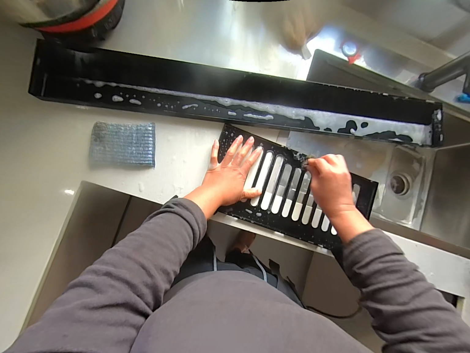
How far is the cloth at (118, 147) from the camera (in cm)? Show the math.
Opposite edges: (89, 144), (155, 144)
Actual span ≈ 13.5 cm
Span in the image = 155 - 89 = 66 px
Focal length ≈ 200 px
Distance = focal length * actual span / span in the image = 200 * 13.5 / 66 = 40.9 cm
